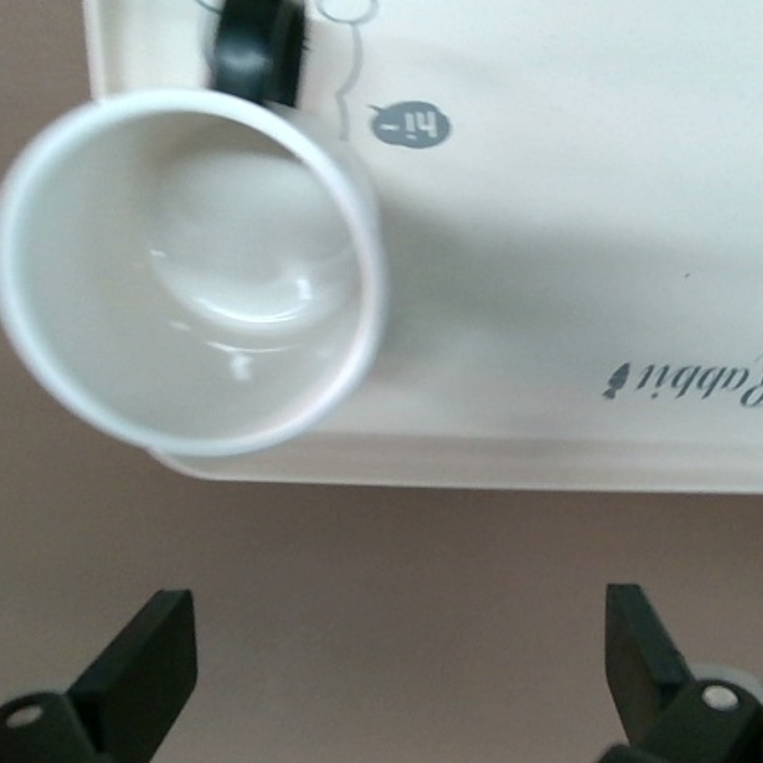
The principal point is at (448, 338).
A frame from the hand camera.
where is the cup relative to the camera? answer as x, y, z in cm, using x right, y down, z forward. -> [-9.5, -2.6, 25.5]
